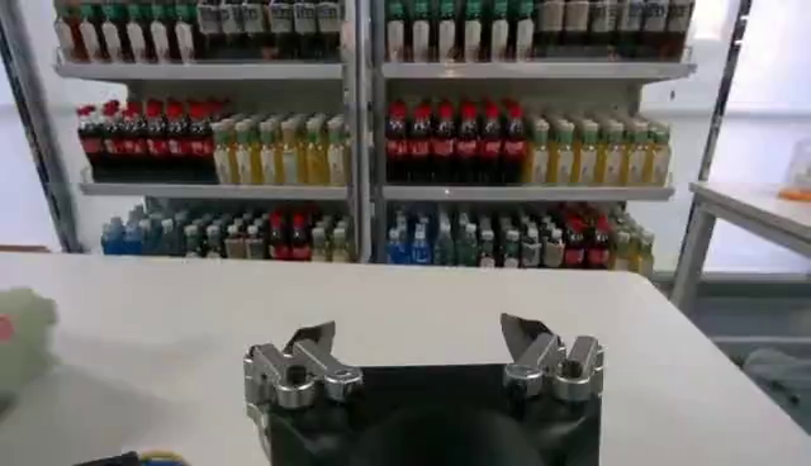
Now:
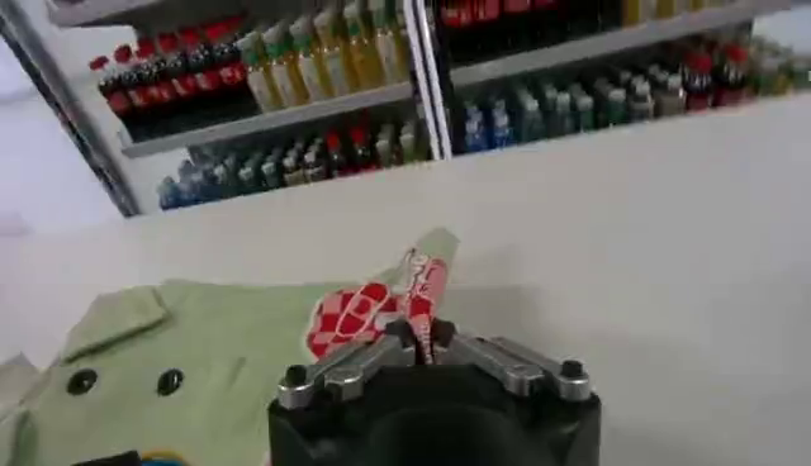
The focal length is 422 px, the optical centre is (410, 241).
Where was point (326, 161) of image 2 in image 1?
[266, 235]
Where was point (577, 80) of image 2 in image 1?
[489, 215]
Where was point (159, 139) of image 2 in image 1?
[119, 184]
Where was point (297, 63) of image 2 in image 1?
[259, 152]
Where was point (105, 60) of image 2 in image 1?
[92, 109]
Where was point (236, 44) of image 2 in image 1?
[211, 125]
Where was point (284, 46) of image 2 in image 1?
[252, 136]
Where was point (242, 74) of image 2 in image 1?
[210, 149]
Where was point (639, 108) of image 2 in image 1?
[528, 247]
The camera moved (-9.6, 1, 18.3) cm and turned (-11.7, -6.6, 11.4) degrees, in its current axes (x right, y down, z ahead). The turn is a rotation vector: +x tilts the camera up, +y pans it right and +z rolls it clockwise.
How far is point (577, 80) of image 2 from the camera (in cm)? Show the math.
Match in image 1: (489, 215)
Lens distortion: small
Without the rotation = (489, 215) rotated by (11.7, 6.6, -11.4) degrees = (528, 103)
Disparity in x = 528 - 577 = -49 px
Pixels from centre = 528 - 410 = 118 px
Depth = (focal length · move right - pixels from centre · move ahead) / disparity = (422 · (-9.6) - 118 · 18.3) / (-49) = (-4051.2 - 2159.4) / (-49) = -6210.6 / (-49) = 126.7 cm
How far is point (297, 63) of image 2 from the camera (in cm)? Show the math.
Match in image 1: (259, 152)
Lens distortion: small
Without the rotation = (259, 152) rotated by (11.7, 6.6, -11.4) degrees = (281, 91)
Disparity in y = 91 - 63 = 28 px
Pixels from centre = 91 - 241 = -150 px
Depth = (focal length · move down - pixels from centre · move ahead) / disparity = (422 · 1 - (-150) · 18.3) / 28 = (422 - (-2745)) / 28 = 3167 / 28 = 113.1 cm
